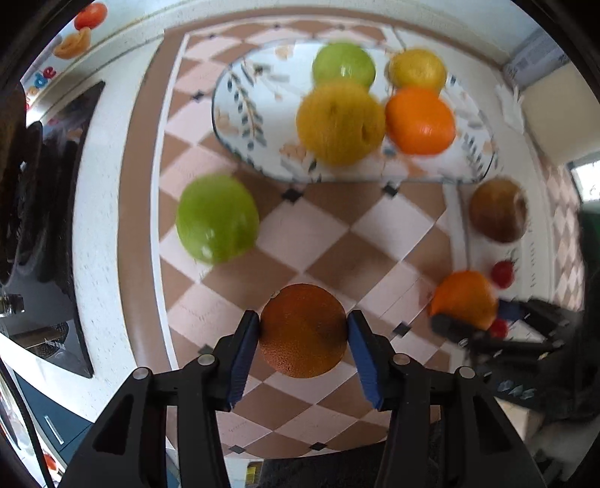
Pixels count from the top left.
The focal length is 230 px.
The spot at 415,372 and the spot at 239,313 differ in depth, and the closer of them is the spot at 415,372.
In this image, the depth of the spot at 235,238 is roughly 13.3 cm.
Seen from the camera, the spot at 141,342 lies at a depth of 16.5 cm.
The spot at 354,166 sits 16.0 cm from the camera.
Taking depth into account, the spot at 141,342 and the spot at 187,182 are 15.3 cm apart.
